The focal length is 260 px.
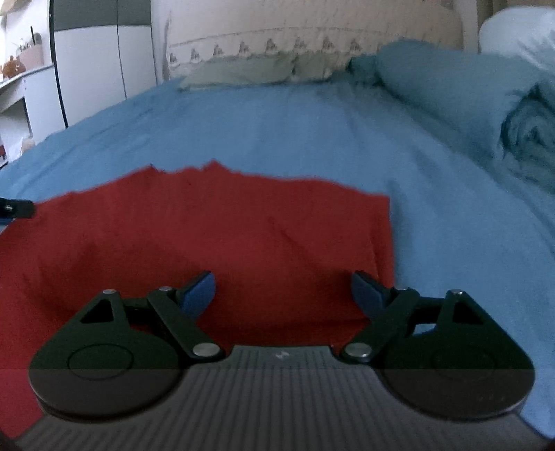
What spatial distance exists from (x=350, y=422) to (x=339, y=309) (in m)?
0.103

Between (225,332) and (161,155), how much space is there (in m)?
0.372

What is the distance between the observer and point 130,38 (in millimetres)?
1111

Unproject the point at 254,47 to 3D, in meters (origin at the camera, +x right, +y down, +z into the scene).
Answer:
(-0.155, -0.963, 1.160)

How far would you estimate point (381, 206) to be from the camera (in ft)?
0.677

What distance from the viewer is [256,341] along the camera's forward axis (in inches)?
4.98

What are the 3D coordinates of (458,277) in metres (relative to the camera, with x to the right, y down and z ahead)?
(0.131, 0.039, 0.159)

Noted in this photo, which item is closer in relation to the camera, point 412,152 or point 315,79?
point 412,152

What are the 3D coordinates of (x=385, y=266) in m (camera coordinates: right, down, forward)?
(0.071, 0.029, 0.167)

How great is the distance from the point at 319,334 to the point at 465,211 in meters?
0.218

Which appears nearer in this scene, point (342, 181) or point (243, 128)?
point (342, 181)

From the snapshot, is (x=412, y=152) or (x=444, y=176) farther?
(x=412, y=152)

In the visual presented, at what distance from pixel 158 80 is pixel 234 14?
733mm

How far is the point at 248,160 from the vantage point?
0.357 metres

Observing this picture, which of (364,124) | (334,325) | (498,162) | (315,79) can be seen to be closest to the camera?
(334,325)

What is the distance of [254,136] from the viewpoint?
458mm

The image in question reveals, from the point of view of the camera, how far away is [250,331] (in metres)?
0.132

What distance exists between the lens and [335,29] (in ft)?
3.496

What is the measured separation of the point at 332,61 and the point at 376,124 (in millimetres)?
903

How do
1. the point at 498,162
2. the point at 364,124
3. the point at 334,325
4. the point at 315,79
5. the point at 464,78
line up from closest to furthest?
the point at 334,325, the point at 498,162, the point at 464,78, the point at 364,124, the point at 315,79

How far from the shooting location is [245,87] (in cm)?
94.0

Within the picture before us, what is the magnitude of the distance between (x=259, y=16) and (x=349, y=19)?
1.615 feet

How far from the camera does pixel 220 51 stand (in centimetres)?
119.0
